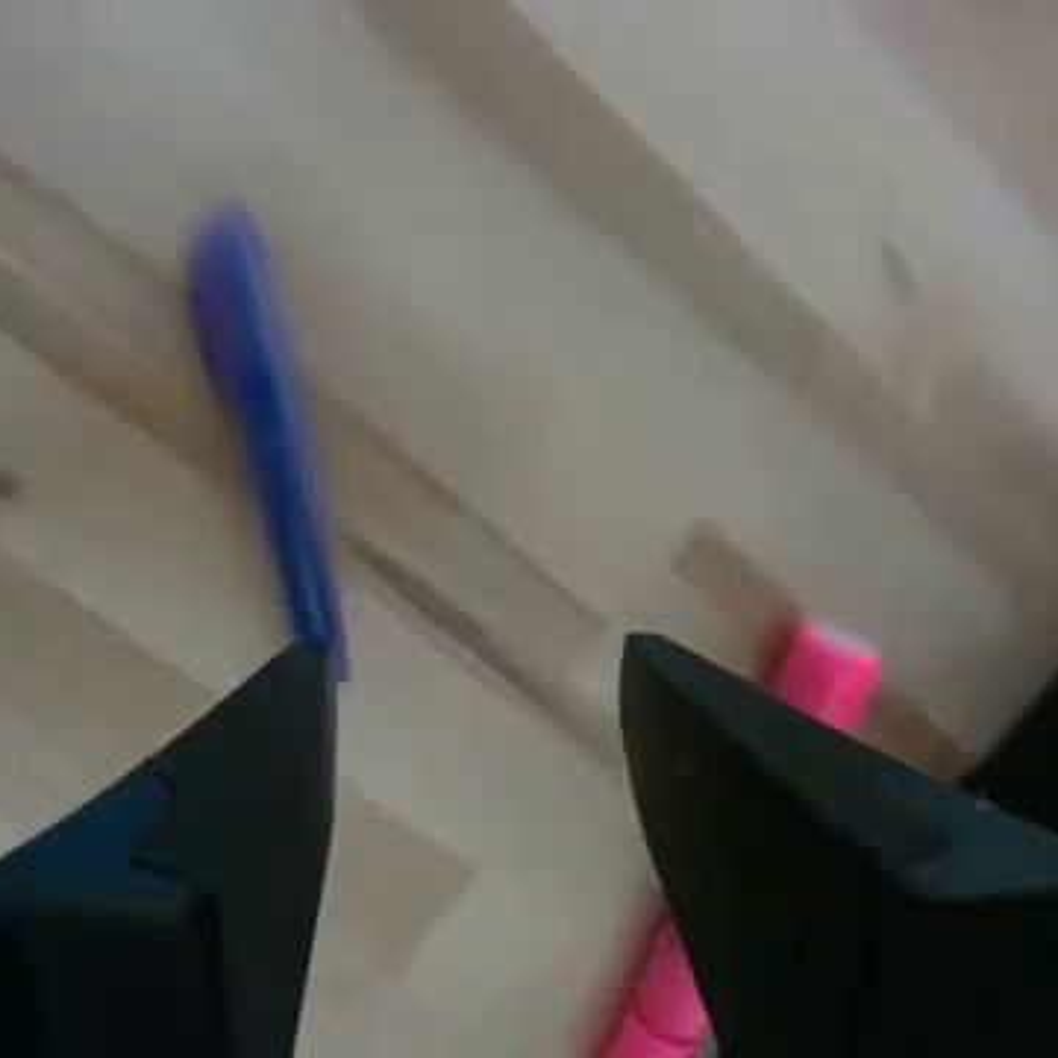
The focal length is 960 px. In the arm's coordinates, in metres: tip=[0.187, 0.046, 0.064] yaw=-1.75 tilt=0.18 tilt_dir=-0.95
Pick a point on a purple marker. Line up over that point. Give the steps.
Purple marker: pixel (263, 439)
Spot straight below the gripper: (413, 528)
Gap right in the image ≈ -0.028 m
Gap up in the image ≈ 0.017 m
Image right, in the arm's axes = (cos(yaw), sin(yaw)) = (cos(-1.75), sin(-1.75)) = (-0.178, -0.984)
Image up, in the arm's axes = (-sin(yaw), cos(yaw)) = (0.984, -0.178)
Move = gap right × image right + gap up × image up = -0.028 × (-0.178, -0.984) + 0.017 × (0.984, -0.178) = (0.022, 0.025) m
Target = tip + move = (0.187, 0.046) + (0.022, 0.025) = (0.209, 0.071) m
Length of the move = √(0.022² + 0.025²) = 0.033 m
Lined up already (within 0.02 m)? 0.033 ≥ 0.02, so no
